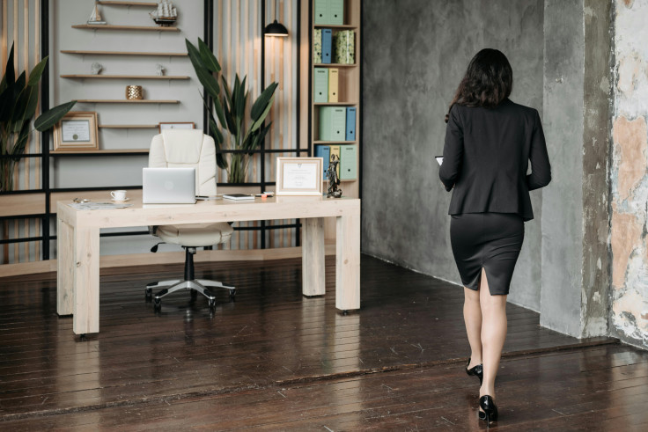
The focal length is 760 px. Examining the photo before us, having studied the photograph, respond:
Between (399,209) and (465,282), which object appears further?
(399,209)

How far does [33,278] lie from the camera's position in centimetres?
594

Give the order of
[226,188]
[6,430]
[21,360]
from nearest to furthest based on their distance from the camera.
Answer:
[6,430] → [21,360] → [226,188]

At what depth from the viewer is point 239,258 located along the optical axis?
6793 mm

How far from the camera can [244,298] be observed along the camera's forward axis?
5.33 metres

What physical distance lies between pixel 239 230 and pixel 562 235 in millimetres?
3446

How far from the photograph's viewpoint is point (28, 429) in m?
2.98

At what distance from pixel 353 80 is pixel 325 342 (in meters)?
3.47

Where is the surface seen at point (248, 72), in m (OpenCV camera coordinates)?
(-0.68, -1.30, 6.89)

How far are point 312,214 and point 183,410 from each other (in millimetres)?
1895

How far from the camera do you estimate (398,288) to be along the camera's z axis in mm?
5766

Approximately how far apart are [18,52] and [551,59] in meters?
4.19

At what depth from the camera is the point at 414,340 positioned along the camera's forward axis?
14.1 feet

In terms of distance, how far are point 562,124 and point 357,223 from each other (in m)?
1.40

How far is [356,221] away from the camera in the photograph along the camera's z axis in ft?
16.2

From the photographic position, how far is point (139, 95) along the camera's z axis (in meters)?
6.52

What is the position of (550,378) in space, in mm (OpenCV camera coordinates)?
(1097, 788, 3674)

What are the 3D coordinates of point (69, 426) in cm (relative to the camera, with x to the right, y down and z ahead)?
(-102, 84, 302)

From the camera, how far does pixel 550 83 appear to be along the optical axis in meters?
4.45

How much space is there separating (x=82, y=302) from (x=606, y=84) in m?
3.21

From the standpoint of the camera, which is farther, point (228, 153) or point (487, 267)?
point (228, 153)

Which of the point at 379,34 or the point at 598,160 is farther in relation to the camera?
the point at 379,34

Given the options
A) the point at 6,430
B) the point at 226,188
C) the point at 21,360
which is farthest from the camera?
the point at 226,188
